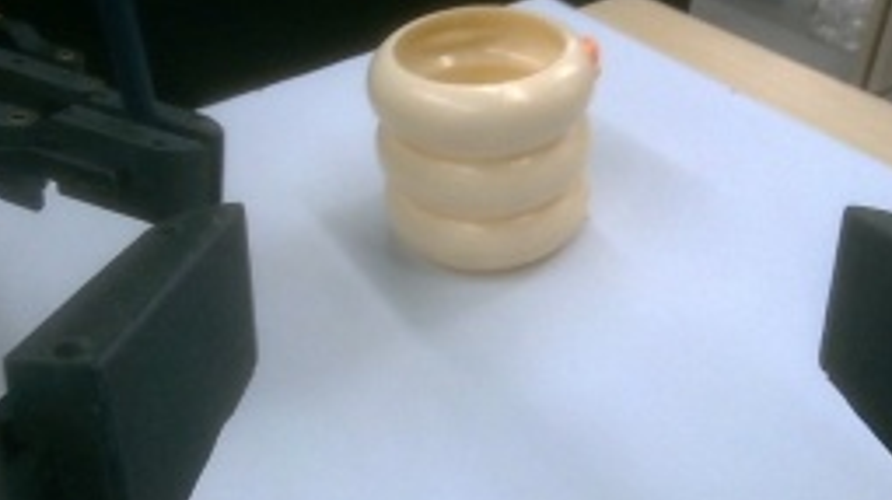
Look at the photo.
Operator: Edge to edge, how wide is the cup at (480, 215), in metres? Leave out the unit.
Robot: 0.094
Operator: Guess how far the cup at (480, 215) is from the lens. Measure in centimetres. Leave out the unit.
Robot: 33.7
